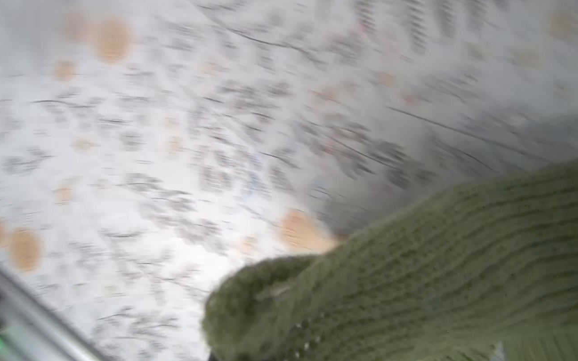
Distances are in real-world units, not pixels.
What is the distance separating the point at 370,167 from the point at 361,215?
0.113 feet

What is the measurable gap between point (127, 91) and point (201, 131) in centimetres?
7.8

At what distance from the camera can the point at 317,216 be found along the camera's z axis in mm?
239

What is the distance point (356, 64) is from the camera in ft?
0.768

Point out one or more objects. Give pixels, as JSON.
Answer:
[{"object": "olive-green knitted scarf", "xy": [437, 269]}]

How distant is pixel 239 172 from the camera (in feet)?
0.788

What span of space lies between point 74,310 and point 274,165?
0.733 feet

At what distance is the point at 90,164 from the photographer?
245 mm

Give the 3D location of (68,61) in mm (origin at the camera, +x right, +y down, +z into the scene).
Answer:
(-204, -103, 242)

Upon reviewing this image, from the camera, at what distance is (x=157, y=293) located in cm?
24.6

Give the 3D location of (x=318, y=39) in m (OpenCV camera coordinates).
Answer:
(0.021, -0.102, 0.234)

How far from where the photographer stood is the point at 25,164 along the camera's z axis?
0.248 metres

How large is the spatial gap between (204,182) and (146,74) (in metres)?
0.103

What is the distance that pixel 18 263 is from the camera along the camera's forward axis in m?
0.252

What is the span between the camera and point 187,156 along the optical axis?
0.792 ft
